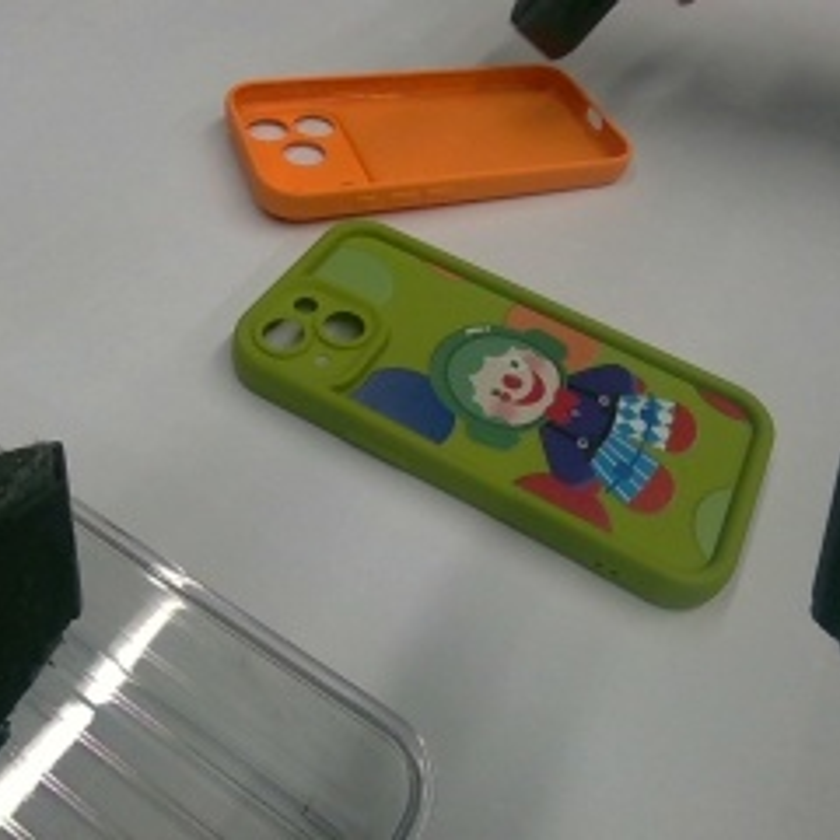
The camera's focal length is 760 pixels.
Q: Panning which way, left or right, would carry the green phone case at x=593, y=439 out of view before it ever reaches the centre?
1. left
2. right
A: 1.
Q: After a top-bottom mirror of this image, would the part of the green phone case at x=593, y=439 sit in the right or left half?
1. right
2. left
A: 1.
